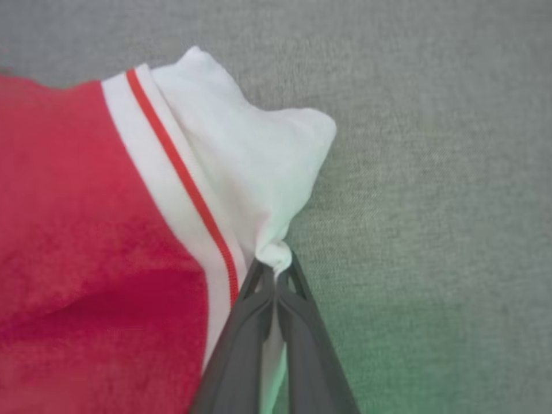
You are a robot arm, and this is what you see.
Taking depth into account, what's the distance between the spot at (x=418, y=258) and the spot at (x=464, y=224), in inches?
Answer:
approx 0.9 in
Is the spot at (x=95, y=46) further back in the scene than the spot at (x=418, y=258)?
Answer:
yes
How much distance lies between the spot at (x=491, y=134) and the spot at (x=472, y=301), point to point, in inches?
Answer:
roughly 2.8 in
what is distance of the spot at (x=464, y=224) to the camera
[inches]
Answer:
I'd say 4.4 in.
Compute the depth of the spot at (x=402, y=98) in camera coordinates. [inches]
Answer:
Roughly 5.0 in from the viewpoint.
